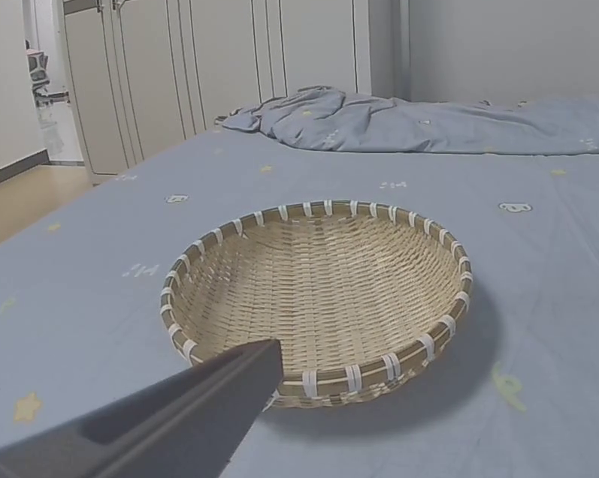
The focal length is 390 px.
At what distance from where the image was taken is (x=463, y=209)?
56.7 cm

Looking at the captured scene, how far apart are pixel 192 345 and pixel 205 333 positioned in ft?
0.286

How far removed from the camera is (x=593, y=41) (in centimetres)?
126.7

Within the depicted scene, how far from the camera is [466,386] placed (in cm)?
30.4

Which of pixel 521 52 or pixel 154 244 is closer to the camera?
pixel 154 244

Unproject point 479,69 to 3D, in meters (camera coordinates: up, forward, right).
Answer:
(0.793, 1.564, 0.803)

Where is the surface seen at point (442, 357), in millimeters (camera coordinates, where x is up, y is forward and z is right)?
(-112, 338, 121)

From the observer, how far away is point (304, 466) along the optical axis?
0.926ft

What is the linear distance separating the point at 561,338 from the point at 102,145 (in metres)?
2.184

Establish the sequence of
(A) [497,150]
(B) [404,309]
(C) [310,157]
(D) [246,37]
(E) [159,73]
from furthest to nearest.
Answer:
(E) [159,73] > (D) [246,37] > (C) [310,157] > (A) [497,150] > (B) [404,309]

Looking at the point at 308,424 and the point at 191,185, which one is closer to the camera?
the point at 308,424

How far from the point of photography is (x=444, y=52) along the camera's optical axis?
1596mm

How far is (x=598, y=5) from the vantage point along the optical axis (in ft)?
3.858

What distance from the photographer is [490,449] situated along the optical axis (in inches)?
9.86

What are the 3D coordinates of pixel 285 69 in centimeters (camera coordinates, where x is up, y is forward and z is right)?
(63.0, 143.3, -8.0)

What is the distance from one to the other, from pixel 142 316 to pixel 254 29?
1.255m

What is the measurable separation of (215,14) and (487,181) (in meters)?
1.288

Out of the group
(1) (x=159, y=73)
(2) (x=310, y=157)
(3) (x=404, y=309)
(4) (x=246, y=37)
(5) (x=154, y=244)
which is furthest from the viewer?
(1) (x=159, y=73)

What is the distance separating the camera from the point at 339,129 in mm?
938

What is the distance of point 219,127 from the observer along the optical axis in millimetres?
1289

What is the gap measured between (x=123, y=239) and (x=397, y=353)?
21.39 inches

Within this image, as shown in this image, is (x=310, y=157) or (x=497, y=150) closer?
(x=497, y=150)

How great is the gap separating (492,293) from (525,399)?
5.59 inches
